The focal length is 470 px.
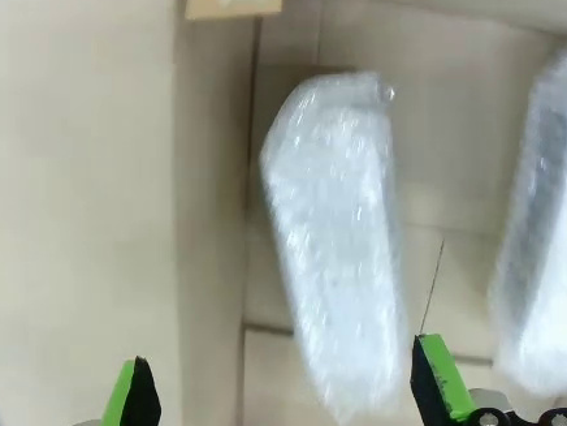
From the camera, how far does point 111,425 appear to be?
103 millimetres

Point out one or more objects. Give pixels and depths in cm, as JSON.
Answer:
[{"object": "brown cardboard box", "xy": [51, 196], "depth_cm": 18.1}]

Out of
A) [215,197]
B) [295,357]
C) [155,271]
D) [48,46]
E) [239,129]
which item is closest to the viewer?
[48,46]

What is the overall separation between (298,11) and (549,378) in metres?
0.238

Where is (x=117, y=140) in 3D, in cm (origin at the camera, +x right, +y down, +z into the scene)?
(-6.4, -2.8, 17.3)

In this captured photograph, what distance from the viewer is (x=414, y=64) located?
9.50 inches

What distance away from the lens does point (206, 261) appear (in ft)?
0.761

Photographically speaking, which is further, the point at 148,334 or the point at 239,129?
the point at 239,129

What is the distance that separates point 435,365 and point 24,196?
17.1 centimetres

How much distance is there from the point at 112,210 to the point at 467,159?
0.624 feet

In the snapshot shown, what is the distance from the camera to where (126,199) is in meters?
0.183

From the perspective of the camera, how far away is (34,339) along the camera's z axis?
209mm

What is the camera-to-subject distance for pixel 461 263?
10.93 inches

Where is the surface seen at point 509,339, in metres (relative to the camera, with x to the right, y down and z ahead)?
(0.115, 0.063, 0.214)

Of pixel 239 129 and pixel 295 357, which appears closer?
pixel 239 129

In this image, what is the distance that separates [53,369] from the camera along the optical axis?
21.7 cm

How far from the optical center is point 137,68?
16.3cm

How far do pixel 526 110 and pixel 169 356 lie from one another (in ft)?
0.751
